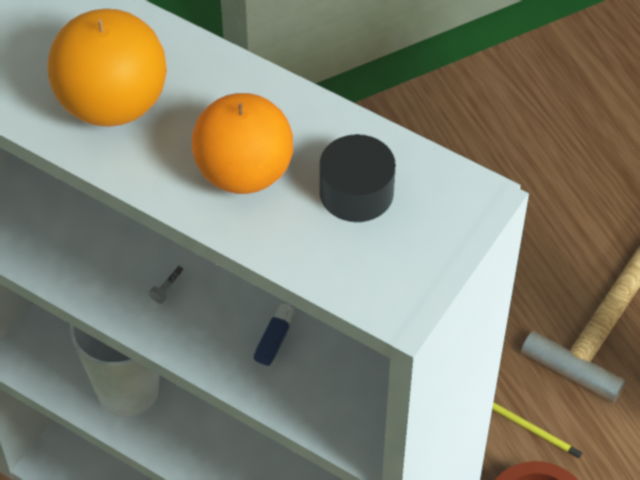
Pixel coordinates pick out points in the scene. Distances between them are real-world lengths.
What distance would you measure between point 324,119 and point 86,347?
0.408m

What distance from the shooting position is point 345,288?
1.129 m

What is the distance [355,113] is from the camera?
121.2cm

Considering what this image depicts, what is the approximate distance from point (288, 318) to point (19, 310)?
0.354 m

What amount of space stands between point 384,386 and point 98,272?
0.818ft

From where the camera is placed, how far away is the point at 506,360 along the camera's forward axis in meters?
1.842

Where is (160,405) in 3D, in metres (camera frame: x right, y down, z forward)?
(-0.143, 0.148, 1.554)

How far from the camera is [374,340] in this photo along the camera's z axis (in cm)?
111.3

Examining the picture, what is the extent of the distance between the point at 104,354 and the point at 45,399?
0.068m

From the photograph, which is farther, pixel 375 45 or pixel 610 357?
pixel 375 45

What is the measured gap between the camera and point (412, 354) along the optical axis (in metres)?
1.100

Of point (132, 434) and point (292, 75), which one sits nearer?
point (292, 75)

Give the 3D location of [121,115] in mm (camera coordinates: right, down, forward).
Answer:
(-134, -84, 1168)

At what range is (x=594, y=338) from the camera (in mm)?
1829

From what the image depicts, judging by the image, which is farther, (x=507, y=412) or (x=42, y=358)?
(x=507, y=412)

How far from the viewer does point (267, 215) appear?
1162mm

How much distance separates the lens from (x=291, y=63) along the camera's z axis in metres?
3.040

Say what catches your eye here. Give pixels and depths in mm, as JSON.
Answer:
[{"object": "cap", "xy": [357, 178], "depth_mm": 1141}, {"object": "pen", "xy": [536, 430], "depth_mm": 1786}]
